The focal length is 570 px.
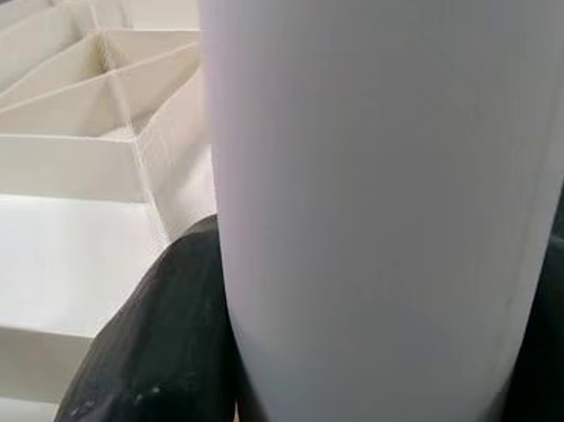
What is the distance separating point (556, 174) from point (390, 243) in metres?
0.018

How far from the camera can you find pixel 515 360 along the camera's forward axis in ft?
0.207

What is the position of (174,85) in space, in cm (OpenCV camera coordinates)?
(-6.5, -7.6, 34.3)

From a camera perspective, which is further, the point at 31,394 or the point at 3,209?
the point at 3,209

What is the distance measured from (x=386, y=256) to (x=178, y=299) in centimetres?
2.5

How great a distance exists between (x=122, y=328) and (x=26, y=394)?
14.1 cm

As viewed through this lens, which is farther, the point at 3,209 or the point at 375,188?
the point at 3,209

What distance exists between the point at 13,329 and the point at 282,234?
0.450ft

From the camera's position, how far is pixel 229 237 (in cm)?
6.1

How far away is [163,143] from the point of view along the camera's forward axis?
281 mm

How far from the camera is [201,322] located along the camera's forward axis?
0.204 ft

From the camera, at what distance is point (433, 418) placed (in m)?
0.060

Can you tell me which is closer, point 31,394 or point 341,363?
point 341,363

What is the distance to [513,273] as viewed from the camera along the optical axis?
0.055 metres

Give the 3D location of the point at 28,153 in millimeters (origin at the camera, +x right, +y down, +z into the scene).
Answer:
(-118, -27, 270)

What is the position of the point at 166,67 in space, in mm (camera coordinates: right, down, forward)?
(-69, -86, 338)

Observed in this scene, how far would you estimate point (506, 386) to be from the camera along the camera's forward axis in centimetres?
6.4

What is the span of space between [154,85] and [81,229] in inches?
4.43

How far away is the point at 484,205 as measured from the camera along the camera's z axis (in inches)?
2.03

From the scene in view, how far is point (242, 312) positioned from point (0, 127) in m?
0.273

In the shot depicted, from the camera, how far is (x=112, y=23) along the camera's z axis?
447 mm

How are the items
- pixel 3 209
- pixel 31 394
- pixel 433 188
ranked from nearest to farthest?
pixel 433 188 < pixel 31 394 < pixel 3 209

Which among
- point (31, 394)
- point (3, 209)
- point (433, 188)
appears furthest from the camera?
point (3, 209)
